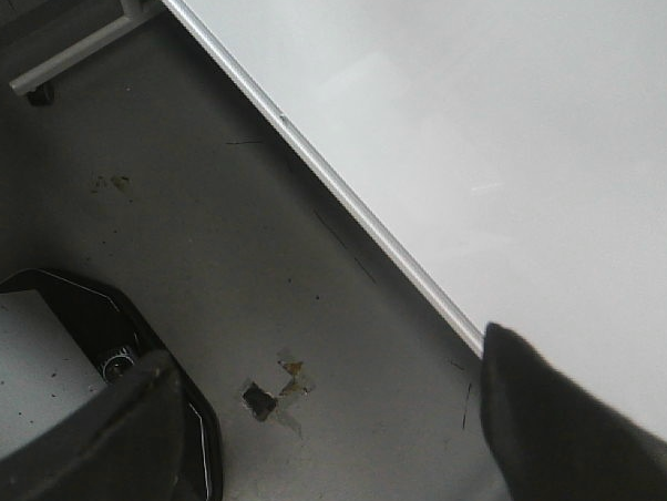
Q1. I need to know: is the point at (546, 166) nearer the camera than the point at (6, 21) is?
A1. Yes

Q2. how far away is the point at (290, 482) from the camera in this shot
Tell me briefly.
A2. 100.9 centimeters from the camera.

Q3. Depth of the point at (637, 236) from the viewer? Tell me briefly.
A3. 34.0 centimeters, roughly.

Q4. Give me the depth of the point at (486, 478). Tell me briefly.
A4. Maybe 106.4 centimeters.

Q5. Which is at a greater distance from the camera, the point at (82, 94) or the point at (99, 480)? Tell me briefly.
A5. The point at (82, 94) is deeper.

